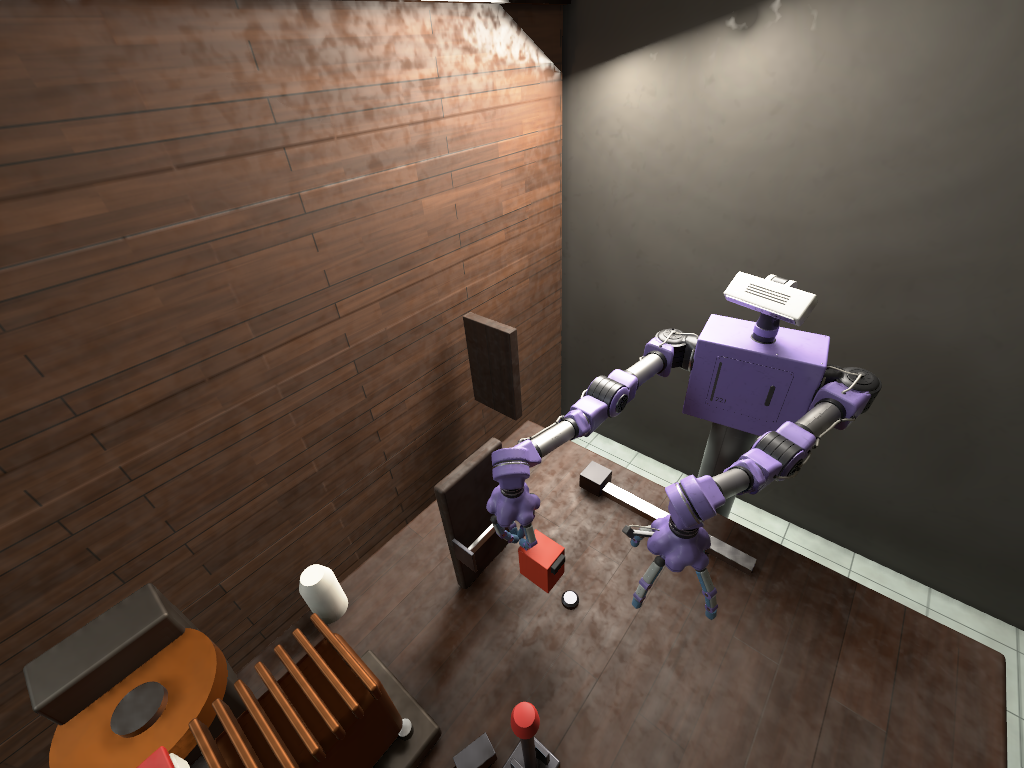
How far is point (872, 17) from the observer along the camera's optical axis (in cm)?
135.4

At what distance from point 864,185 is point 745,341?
0.798m

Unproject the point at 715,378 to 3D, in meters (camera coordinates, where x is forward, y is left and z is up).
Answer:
(1.410, -0.642, 0.017)

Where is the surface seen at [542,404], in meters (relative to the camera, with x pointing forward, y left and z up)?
(2.952, -0.201, -0.135)

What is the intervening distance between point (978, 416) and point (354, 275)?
235.2cm

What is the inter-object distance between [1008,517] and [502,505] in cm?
211.3

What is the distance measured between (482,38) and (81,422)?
174.7 cm

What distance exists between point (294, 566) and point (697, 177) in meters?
2.317

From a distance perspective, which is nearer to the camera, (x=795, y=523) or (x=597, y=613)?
(x=597, y=613)

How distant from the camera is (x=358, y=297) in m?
1.607

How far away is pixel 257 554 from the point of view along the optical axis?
1654 mm

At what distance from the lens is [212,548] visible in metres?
1.509

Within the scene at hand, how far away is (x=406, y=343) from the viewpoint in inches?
73.13

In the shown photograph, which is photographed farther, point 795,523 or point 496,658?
point 795,523

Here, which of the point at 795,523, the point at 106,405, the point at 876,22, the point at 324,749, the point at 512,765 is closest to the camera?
the point at 324,749

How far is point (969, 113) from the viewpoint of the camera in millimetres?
1325

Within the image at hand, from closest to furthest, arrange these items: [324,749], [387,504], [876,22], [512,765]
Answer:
[324,749], [512,765], [876,22], [387,504]

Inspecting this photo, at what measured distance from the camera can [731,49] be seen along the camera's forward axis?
63.26 inches

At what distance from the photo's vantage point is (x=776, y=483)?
2374 millimetres

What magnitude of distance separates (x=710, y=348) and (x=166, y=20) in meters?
1.586

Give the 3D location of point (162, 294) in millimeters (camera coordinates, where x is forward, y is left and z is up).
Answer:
(1159, 906, 232)

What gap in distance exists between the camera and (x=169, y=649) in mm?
1101

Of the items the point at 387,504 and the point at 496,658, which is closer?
the point at 496,658
